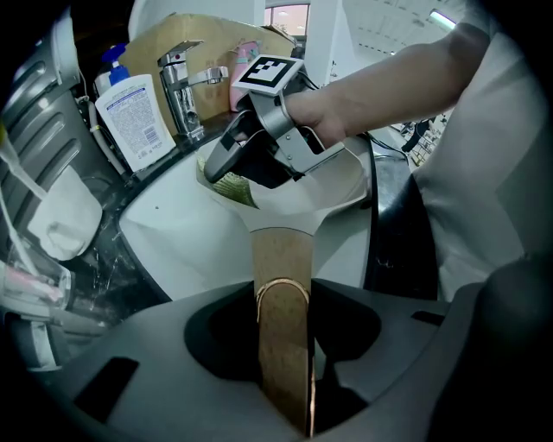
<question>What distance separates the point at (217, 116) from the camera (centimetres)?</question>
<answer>around 29.3 centimetres</answer>
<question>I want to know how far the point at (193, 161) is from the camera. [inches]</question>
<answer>around 8.2 inches</answer>
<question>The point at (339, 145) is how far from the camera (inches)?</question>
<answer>around 4.8 inches</answer>
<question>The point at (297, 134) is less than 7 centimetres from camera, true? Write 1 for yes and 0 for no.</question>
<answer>0</answer>
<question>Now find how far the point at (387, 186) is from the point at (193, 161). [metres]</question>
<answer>around 0.328 metres</answer>
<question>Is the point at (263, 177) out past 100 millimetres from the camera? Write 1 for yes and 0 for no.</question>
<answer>1</answer>
